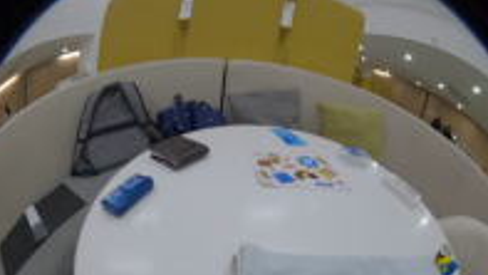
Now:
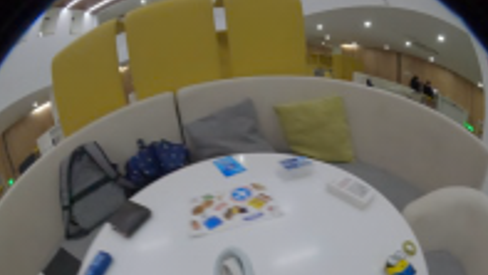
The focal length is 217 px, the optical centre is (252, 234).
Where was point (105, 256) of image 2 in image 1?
[144, 180]
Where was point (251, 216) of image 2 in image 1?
[322, 183]
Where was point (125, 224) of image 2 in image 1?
[174, 155]
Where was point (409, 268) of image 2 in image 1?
[453, 263]
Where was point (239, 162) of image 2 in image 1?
[298, 136]
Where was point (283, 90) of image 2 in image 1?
[331, 91]
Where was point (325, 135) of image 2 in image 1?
[361, 143]
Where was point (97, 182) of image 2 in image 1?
[124, 123]
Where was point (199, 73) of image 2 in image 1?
[254, 51]
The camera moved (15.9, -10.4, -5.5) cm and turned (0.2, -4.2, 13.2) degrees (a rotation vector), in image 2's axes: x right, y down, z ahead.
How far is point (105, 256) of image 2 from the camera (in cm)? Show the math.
Match in image 1: (144, 180)
Lens distortion: too large to triangulate
Depth by eye ≈ 41.8 cm
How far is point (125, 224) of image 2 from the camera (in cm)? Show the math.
Match in image 1: (174, 155)
Lens distortion: too large to triangulate
Depth by eye ≈ 48.9 cm
